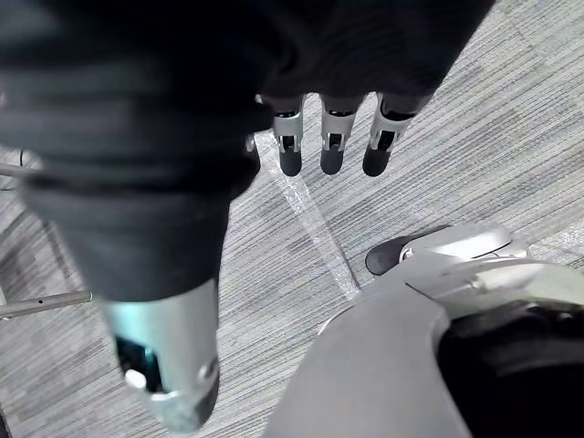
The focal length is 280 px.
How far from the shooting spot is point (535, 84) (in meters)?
0.505

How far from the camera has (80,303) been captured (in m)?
0.809

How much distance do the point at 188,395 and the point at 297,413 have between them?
41mm

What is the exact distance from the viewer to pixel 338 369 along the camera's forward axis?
3.92 inches

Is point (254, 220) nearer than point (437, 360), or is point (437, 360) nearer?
point (437, 360)

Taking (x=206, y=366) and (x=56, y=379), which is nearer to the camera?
(x=206, y=366)

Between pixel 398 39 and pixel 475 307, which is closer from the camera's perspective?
pixel 398 39

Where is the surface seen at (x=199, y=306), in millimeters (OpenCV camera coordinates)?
(-20, 19, 67)

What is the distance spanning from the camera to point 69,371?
2.953ft

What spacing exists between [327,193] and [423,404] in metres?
0.565

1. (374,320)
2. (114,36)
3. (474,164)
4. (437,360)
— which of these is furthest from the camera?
(474,164)

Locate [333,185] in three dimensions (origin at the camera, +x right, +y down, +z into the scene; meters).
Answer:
(0.110, -0.096, 0.614)

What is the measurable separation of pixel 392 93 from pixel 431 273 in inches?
5.93

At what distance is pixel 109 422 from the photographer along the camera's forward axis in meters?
0.846

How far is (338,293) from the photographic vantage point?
611 mm

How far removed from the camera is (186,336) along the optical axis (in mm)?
67

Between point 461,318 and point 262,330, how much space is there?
0.608 m

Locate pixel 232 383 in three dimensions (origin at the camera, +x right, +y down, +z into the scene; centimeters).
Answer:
(-12.8, 38.3, 68.6)

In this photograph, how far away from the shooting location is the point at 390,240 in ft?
1.903

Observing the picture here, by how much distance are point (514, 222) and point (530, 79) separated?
26.5 cm

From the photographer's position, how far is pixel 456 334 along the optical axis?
0.099 metres

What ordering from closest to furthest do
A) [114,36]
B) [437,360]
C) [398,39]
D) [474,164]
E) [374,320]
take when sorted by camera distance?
[114,36]
[398,39]
[437,360]
[374,320]
[474,164]
